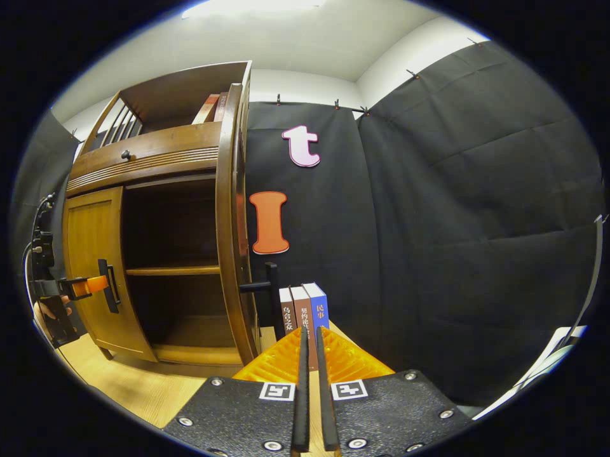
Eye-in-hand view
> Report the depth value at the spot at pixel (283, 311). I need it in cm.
It's 43.6 cm away.
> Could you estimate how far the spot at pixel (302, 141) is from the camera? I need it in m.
I'd estimate 1.029 m.
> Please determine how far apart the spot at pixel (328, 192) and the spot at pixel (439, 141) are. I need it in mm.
It's about 607 mm.
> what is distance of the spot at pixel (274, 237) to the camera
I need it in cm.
I'd say 94.4 cm.
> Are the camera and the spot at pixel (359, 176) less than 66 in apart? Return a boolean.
True
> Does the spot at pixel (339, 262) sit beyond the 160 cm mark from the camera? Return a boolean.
False
